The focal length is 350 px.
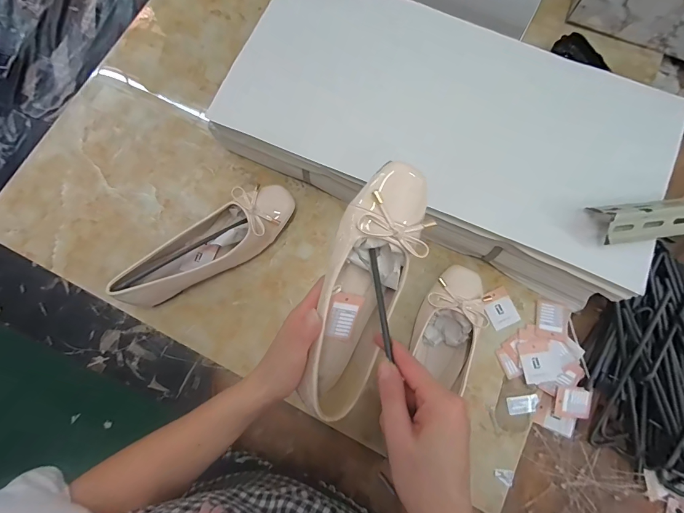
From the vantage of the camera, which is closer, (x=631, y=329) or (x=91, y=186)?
(x=631, y=329)

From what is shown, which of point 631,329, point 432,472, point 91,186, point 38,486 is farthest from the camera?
point 91,186

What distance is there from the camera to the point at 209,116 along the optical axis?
1.454 feet

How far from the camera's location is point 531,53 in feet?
1.43

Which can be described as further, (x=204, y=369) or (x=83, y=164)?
(x=83, y=164)

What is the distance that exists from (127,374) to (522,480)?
51.7cm

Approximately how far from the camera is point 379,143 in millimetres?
484

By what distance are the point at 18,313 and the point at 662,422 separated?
85.4 centimetres

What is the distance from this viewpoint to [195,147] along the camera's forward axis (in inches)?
20.50

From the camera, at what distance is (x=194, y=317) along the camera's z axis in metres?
0.47

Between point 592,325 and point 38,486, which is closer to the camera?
point 38,486

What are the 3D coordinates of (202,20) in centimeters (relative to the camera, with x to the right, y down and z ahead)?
(-22.8, -38.7, 57.4)

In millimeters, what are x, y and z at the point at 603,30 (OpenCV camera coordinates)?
(405, -350, 542)

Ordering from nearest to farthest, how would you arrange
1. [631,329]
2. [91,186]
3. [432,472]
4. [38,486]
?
[432,472] → [38,486] → [631,329] → [91,186]

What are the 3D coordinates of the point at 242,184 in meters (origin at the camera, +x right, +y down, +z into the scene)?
(-0.145, -0.104, 0.510)

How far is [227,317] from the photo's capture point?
467 mm

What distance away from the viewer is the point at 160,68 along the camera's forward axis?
0.56 metres

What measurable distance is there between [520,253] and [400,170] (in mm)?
197

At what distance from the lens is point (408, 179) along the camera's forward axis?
32.3cm

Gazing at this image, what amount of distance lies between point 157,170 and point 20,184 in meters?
0.20

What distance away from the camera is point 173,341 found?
0.47 metres

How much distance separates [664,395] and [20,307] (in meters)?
0.85

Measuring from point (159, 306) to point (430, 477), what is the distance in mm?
396
